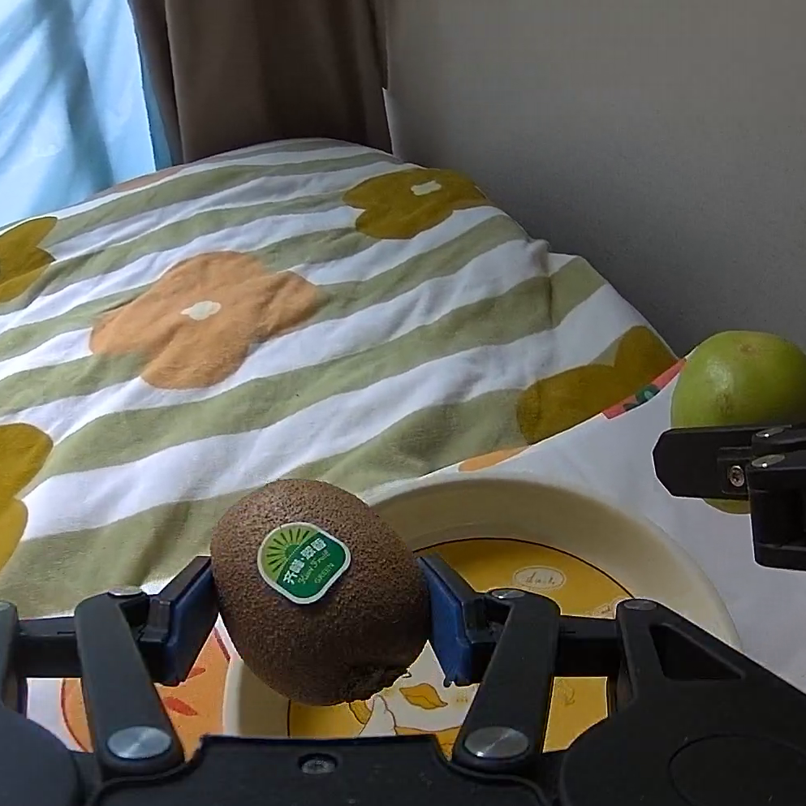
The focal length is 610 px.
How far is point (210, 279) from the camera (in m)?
0.806
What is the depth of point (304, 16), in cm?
110.6
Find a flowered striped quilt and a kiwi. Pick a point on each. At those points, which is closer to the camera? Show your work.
Flowered striped quilt: at (37, 415), depth ≈ 64.4 cm
Kiwi: at (321, 632), depth ≈ 12.1 cm
Comparison: 12.1 < 64.4
Closer: kiwi
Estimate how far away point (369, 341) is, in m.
0.685
